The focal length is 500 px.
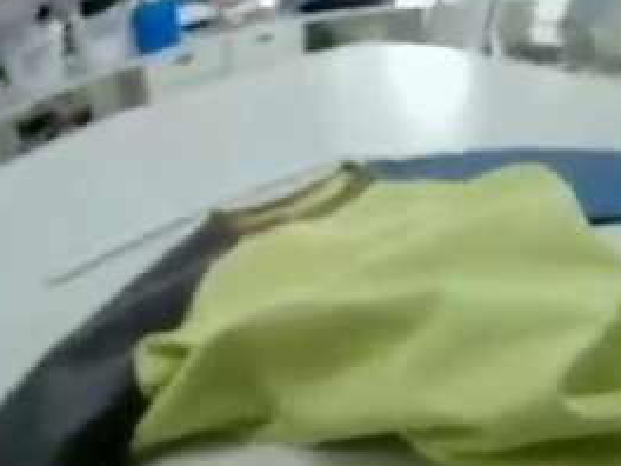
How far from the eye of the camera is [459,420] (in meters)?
0.125

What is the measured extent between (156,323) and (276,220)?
121mm

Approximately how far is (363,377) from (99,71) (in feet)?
7.402

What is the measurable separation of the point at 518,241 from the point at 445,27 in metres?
2.597

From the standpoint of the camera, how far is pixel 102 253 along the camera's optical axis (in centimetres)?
37.7

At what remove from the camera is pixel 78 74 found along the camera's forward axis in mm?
2134

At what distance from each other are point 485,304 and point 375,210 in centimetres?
20.5

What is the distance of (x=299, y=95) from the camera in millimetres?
721

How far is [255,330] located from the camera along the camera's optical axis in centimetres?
18.5

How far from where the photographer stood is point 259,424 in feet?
0.641

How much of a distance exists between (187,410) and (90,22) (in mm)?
2339

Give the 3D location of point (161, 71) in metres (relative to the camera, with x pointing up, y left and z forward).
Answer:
(0.726, 0.704, 2.125)

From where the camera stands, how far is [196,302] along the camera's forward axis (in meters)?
0.287

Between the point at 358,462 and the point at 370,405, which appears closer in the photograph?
the point at 370,405

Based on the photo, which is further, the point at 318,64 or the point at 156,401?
the point at 318,64

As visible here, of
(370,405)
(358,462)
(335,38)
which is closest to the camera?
(370,405)

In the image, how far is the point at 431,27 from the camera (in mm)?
2497

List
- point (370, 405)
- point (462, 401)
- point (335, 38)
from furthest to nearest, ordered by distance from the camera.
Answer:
point (335, 38), point (370, 405), point (462, 401)

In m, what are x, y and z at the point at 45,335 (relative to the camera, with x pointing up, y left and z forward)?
(-0.058, 0.179, 0.294)

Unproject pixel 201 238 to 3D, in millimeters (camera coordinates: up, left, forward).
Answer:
(-3, 79, 356)

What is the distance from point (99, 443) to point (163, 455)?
0.029 m

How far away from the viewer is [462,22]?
243.3 cm

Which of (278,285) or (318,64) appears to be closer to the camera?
(278,285)
